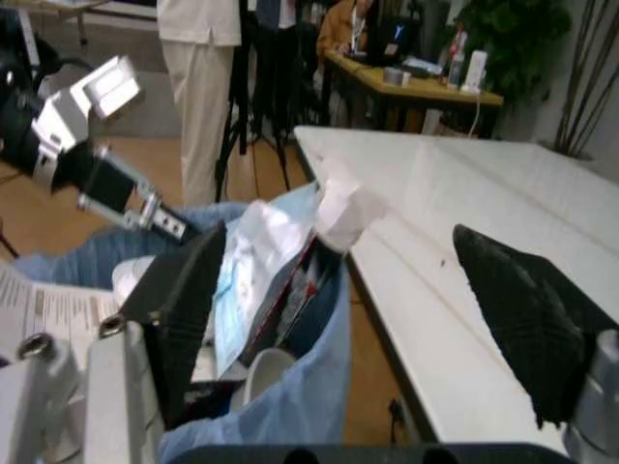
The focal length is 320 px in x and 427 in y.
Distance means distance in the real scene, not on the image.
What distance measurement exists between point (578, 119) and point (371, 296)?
2541 millimetres

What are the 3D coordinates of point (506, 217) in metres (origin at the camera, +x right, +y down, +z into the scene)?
(0.352, -0.018, 0.551)

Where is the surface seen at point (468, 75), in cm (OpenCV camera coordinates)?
(87.0, -63.0, 168.2)

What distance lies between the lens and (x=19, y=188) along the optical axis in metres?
1.90

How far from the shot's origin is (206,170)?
126.8cm

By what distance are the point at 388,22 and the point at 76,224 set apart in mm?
1984

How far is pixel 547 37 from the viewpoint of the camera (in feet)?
7.18

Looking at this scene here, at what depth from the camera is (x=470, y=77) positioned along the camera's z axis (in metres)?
1.68

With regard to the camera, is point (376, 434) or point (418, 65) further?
point (418, 65)

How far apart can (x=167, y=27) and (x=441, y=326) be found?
3.693ft

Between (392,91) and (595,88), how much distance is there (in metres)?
1.58

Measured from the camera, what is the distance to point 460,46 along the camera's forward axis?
5.360ft

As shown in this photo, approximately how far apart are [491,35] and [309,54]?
1.35 meters

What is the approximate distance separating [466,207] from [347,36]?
6.695 ft

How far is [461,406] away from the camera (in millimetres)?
267

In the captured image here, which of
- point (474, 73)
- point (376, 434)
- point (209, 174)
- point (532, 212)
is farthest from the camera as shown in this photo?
point (474, 73)

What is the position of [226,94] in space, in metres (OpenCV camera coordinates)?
(-0.306, -0.393, 1.193)

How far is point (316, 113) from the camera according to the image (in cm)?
253.1

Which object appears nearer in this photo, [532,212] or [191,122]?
[532,212]

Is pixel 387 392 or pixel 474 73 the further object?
pixel 474 73

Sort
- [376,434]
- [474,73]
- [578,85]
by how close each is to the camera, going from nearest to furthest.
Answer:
1. [376,434]
2. [474,73]
3. [578,85]

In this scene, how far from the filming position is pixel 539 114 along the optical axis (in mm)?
2501

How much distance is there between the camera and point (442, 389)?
277 millimetres
